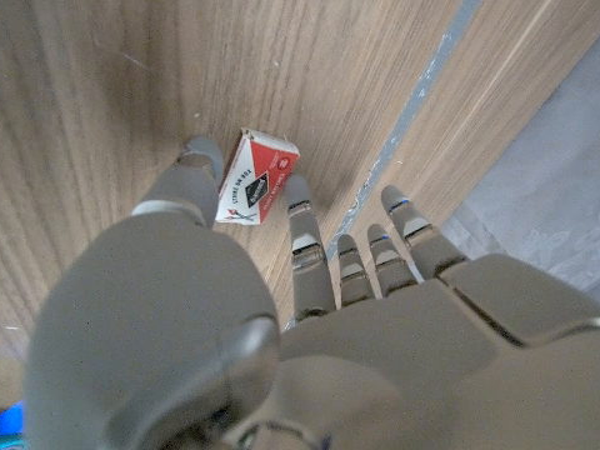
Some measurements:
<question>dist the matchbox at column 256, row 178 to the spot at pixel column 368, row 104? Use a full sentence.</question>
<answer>The spot at pixel column 368, row 104 lies at a distance from the matchbox at column 256, row 178 of about 9.1 cm.</answer>
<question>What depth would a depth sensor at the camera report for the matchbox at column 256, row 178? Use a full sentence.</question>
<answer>From where the picture was taken, the matchbox at column 256, row 178 is about 16.2 cm away.</answer>
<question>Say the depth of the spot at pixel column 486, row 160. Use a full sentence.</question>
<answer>Measured from the camera, the spot at pixel column 486, row 160 is 37.2 cm away.</answer>
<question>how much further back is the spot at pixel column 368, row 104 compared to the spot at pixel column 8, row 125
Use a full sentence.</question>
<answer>Behind the spot at pixel column 8, row 125, at a greater camera distance, sits the spot at pixel column 368, row 104, by 8.2 cm.</answer>
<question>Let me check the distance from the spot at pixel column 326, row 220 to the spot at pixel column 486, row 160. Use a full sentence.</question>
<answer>Measured in 3D, the distance from the spot at pixel column 326, row 220 to the spot at pixel column 486, row 160 is 27.1 cm.</answer>
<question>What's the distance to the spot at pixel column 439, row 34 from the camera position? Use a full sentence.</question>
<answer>From where the picture was taken, the spot at pixel column 439, row 34 is about 18.0 cm away.</answer>
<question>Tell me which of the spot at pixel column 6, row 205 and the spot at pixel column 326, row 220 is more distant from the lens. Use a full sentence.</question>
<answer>Ranking the spot at pixel column 6, row 205 and the spot at pixel column 326, row 220 by depth, the farther comes out as the spot at pixel column 326, row 220.</answer>
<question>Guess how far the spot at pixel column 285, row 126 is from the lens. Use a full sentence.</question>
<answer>Seen from the camera, the spot at pixel column 285, row 126 lies at a depth of 16.6 cm.</answer>
